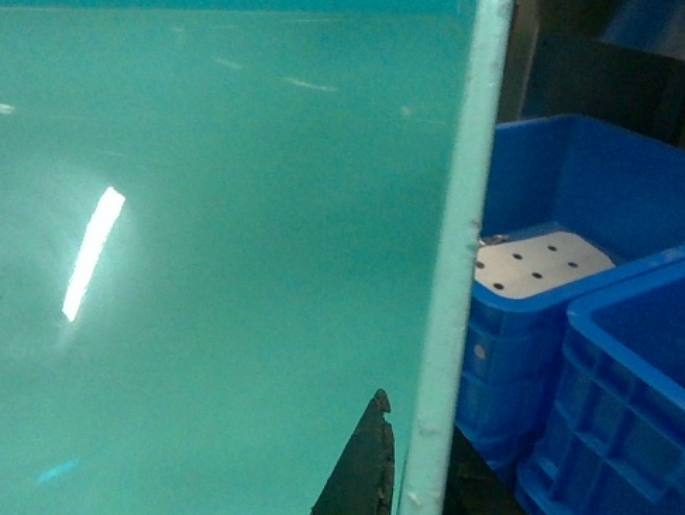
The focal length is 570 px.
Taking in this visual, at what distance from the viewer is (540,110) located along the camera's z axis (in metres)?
0.785

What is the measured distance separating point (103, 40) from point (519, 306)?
0.295 metres

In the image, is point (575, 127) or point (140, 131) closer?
point (140, 131)

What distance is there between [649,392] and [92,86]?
0.318 m

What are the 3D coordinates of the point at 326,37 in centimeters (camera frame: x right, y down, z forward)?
(-0.5, -6.6, 17.4)

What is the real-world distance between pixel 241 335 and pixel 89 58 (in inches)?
4.12

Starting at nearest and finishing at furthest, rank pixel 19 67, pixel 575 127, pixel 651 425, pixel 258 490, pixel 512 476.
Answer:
pixel 258 490 < pixel 19 67 < pixel 651 425 < pixel 512 476 < pixel 575 127

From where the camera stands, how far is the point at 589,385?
1.174 ft

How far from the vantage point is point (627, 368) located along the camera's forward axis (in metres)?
0.326

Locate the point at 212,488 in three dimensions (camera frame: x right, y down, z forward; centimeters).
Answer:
(-3.7, 6.5, 15.6)

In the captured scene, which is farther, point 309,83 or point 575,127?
point 575,127

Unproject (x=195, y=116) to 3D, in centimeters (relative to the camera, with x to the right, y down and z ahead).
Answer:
(-4.6, -4.4, 17.9)

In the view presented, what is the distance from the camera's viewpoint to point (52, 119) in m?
0.190

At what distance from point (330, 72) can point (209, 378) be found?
0.320 feet

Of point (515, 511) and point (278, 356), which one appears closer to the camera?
point (515, 511)

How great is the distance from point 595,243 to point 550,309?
441mm

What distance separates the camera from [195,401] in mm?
164

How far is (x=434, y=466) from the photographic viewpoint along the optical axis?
7.0 centimetres

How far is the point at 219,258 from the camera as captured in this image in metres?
0.171

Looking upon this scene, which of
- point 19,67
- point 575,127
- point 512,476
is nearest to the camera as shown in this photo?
point 19,67

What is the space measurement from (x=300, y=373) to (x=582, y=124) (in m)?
0.720

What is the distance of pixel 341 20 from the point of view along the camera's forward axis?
174 millimetres

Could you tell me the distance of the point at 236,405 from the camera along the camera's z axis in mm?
161
